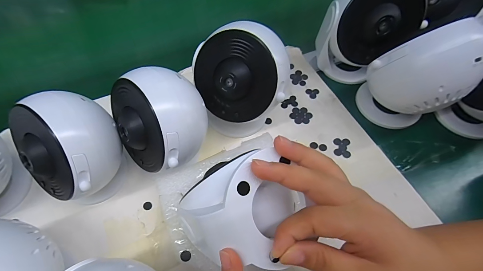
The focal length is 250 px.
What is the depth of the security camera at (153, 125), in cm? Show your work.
Edges: (158, 66), (158, 172)
True span: about 11.0 cm
Span in pixels = 172 - 66 = 106 px
Distance = focal length * true span / span in pixels = 250 * 11.0 / 106 = 25.9 cm
